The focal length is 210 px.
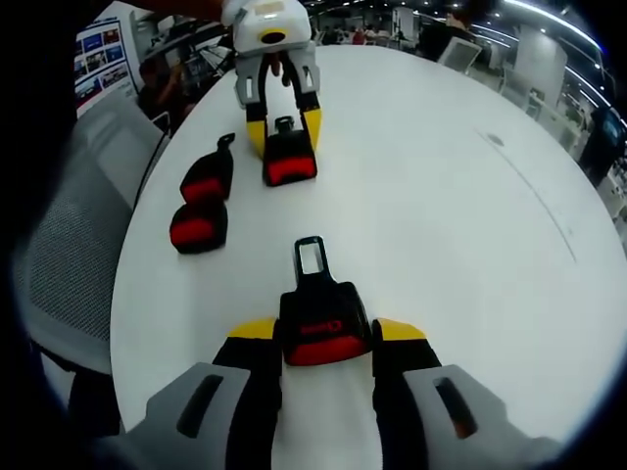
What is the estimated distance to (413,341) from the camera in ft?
0.248

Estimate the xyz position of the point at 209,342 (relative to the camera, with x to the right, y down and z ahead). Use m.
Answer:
(-0.080, 0.080, 0.120)

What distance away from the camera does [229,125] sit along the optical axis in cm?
30.9

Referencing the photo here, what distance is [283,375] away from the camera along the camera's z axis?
107 millimetres

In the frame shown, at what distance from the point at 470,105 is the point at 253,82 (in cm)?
52.8

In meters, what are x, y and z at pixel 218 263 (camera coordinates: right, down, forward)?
(-0.083, 0.027, 0.157)

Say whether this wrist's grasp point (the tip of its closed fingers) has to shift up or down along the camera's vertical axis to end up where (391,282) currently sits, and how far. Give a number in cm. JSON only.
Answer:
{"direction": "up", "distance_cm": 2.6}

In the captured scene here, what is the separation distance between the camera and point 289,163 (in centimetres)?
18.7

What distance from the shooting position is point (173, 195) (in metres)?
0.216

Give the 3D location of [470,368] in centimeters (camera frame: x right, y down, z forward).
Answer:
(10.7, 9.6, 9.2)

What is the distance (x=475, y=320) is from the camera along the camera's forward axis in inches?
4.39

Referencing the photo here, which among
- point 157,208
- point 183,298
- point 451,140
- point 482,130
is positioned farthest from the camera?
point 482,130

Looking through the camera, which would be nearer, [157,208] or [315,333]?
[315,333]

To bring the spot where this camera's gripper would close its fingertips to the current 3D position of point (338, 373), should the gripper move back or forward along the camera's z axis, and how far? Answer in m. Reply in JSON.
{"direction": "back", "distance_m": 0.019}

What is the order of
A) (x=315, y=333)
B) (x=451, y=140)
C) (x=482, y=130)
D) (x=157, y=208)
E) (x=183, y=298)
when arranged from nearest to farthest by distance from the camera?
(x=315, y=333), (x=183, y=298), (x=157, y=208), (x=451, y=140), (x=482, y=130)

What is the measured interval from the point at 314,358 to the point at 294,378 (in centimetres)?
3.1

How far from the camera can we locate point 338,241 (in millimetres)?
161

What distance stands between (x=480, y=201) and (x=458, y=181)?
35mm

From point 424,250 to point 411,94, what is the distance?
404 millimetres

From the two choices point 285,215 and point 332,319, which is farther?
point 285,215

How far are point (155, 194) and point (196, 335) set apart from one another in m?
0.219

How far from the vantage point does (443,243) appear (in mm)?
151

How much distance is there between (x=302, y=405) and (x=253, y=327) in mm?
66

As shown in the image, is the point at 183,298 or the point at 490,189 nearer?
the point at 183,298

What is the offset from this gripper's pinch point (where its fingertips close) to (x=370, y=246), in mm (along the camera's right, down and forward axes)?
(36, -51, 31)

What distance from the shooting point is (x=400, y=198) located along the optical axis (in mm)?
181

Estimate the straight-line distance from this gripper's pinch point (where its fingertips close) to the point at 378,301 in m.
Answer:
0.040
